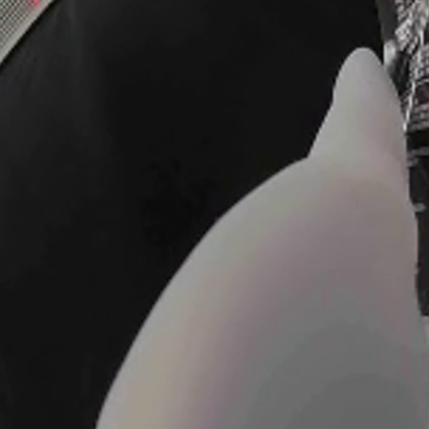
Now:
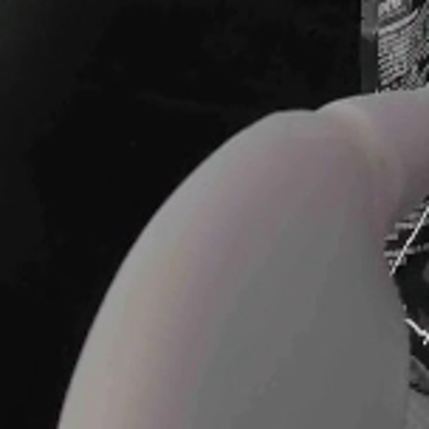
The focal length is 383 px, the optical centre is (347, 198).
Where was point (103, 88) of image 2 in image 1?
out of view
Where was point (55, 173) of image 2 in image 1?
[244, 9]
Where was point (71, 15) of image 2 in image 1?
out of view
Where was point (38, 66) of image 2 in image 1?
out of view
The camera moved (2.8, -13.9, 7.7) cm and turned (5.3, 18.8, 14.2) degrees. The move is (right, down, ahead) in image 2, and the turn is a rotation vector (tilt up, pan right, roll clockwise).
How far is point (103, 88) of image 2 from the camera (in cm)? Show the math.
In image 1: out of view, so can't triangulate
Estimated depth ≈ 74.5 cm
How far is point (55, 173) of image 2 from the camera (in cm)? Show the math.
In image 1: (244, 9)
Lens distortion: too large to triangulate
Estimated depth ≈ 64.7 cm
